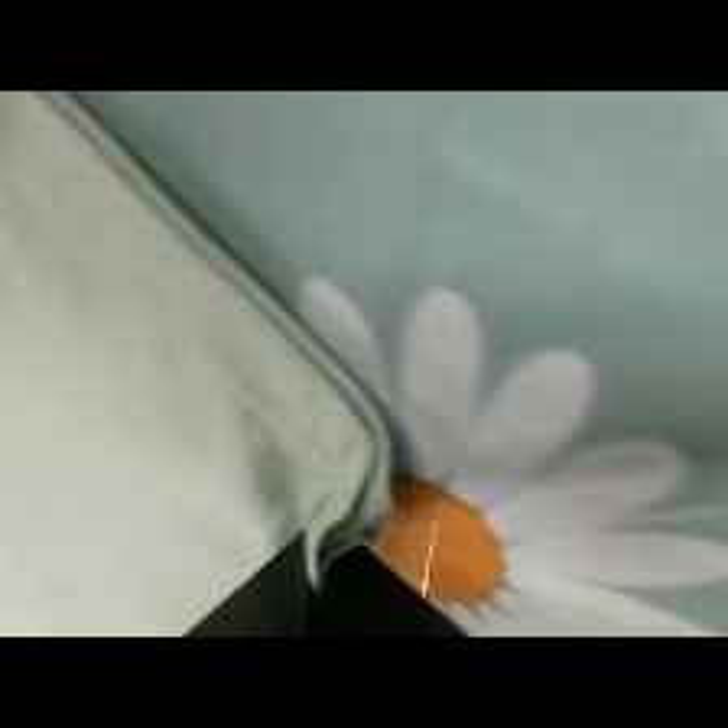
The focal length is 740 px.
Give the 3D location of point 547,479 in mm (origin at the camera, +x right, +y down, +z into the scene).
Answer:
(41, 13, 132)

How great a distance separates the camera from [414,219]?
0.109 meters

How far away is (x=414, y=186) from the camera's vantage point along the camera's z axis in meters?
0.106

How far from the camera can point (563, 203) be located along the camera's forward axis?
0.322 ft

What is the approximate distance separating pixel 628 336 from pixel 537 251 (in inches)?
0.72

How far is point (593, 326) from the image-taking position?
0.108 meters

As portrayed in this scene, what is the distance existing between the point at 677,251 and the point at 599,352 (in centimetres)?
2.0

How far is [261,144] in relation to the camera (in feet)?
0.371

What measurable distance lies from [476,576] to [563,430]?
0.152 feet

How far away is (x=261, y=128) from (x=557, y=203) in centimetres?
4.5

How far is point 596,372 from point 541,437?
1.7 cm

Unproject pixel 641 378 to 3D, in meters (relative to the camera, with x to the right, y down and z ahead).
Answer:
(0.049, -0.004, 0.111)

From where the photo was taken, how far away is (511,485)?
0.136 metres

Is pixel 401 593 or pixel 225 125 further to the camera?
pixel 401 593

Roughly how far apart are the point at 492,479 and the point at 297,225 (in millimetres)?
58

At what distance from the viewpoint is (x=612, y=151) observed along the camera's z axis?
0.302 feet

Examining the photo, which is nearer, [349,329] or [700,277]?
[700,277]

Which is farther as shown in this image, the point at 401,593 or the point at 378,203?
the point at 401,593

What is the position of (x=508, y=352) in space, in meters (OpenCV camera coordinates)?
(0.031, -0.008, 0.118)

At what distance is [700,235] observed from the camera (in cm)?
9.4

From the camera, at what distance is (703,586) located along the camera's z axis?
0.428 ft
